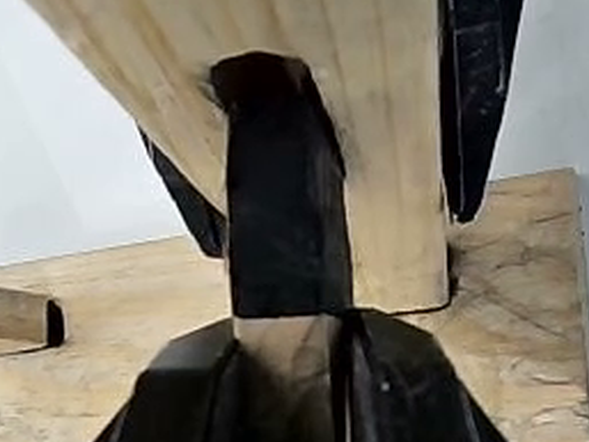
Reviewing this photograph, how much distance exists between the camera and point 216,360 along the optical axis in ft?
0.266

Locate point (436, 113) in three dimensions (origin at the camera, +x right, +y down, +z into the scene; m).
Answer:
(0.019, -0.014, 0.096)

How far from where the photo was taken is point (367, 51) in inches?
3.14

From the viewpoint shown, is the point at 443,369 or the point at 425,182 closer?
the point at 443,369

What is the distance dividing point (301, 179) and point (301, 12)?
0.020m

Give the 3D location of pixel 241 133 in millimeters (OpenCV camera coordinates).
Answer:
(-7, -11, 88)

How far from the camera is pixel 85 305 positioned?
23.1 centimetres

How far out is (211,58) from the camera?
0.081 metres

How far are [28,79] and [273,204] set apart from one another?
21.3 centimetres

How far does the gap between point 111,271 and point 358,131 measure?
0.499 ft

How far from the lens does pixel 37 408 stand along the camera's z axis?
235 mm

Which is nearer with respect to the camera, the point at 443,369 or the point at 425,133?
the point at 443,369

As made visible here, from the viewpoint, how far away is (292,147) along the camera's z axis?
0.284 feet

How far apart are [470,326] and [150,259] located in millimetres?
103

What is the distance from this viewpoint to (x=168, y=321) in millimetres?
214

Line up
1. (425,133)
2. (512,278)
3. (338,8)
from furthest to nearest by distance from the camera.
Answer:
(512,278) > (425,133) > (338,8)

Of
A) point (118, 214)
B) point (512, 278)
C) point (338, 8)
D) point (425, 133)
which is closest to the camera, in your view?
point (338, 8)

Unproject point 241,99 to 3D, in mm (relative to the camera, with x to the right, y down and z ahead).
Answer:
(-6, -15, 88)

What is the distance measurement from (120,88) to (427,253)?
0.255 ft

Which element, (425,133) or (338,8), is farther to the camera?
(425,133)

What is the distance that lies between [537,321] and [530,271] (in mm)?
13

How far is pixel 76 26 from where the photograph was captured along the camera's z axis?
7.7 centimetres

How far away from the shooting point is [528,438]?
17.0 centimetres
